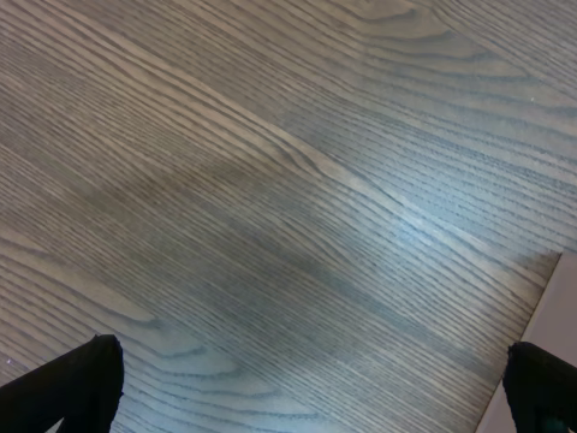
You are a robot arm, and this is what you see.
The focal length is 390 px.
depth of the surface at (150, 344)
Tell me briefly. 28.7 centimeters or so.
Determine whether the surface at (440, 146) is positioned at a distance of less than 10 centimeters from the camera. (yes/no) No.
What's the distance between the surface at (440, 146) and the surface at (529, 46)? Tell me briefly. 9.6 centimeters
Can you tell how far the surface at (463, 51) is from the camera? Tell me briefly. Approximately 26.9 centimeters.
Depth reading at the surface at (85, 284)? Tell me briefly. Maybe 29.2 centimeters.
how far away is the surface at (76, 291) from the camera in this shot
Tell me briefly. Roughly 29.2 centimeters from the viewpoint.
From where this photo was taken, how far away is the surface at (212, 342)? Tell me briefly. 28.3 centimeters or so.
